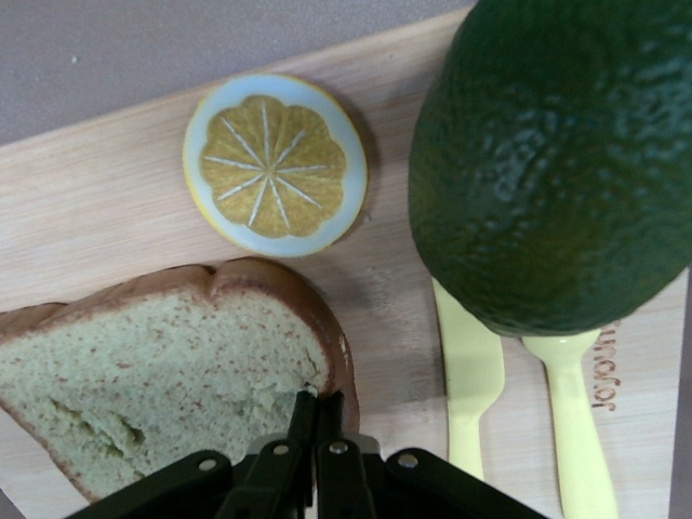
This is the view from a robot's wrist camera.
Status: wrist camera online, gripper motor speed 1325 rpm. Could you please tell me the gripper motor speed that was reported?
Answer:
1325 rpm
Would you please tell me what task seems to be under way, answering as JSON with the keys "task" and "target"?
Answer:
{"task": "grasping or releasing an item on a wooden board", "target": "slice of bread"}
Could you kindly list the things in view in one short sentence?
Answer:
I can see a bread slice, a lemon slice, a green avocado-like fruit, two pale yellow utensils, a wooden board and a black gripper.
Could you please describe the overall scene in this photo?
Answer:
A light wooden board on a grey surface holds a slice of bread, a lemon slice, a large dark green fruit that looks like an avocado, and two pale yellow utensils. The black jaws of a gripper reach in from the bottom edge, at the crust of the bread.
Check whether the lemon slice at (276, 162) lies at a greater depth than point (458, 136).
Answer:
Yes
Can you tell how far point (258, 268) is from the camera (inches)? Round it. Tell me briefly.
Answer:
Maybe 6 inches.
Relative to the camera, is point (280, 414) farther off than the avocado at (553, 162)?
Answer:
Yes
